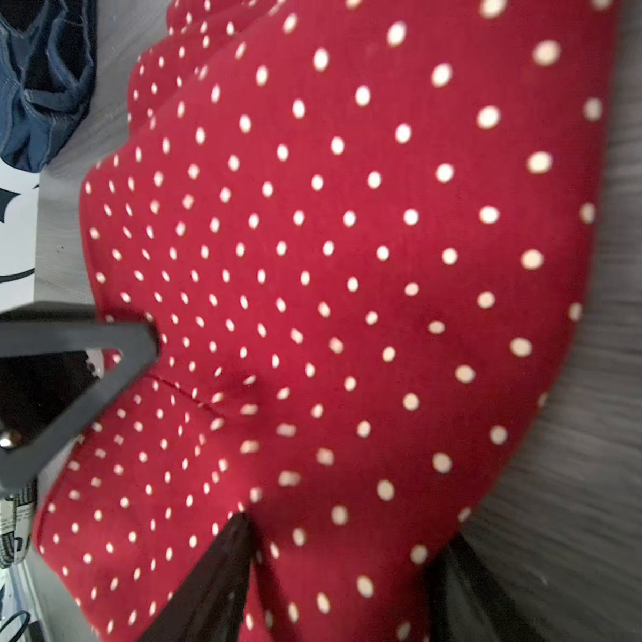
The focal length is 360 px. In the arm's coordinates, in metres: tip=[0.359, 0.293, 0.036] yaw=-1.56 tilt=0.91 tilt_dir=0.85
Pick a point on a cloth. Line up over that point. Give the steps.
Cloth: at (338, 212)
Going straight down, the gripper lands at: (336, 529)
Error right in the picture ≈ 0.004 m
Error up in the picture ≈ 0.079 m
Picture right, in the arm's axes = (cos(yaw), sin(yaw)) = (cos(-1.56), sin(-1.56)) = (0.011, -1.000)
Picture up, in the arm's axes = (-sin(yaw), cos(yaw)) = (1.000, 0.011)
Move = error right × picture right + error up × picture up = 0.004 × (0.011, -1.000) + 0.079 × (1.000, 0.011) = (0.079, -0.003) m
Goal = tip + move = (0.359, 0.293) + (0.079, -0.003) = (0.438, 0.290) m
Distance to move = √(0.079² + (-0.003)²) = 0.079 m
Already lined up (within 0.02 m)? 0.079 ≥ 0.02, so no
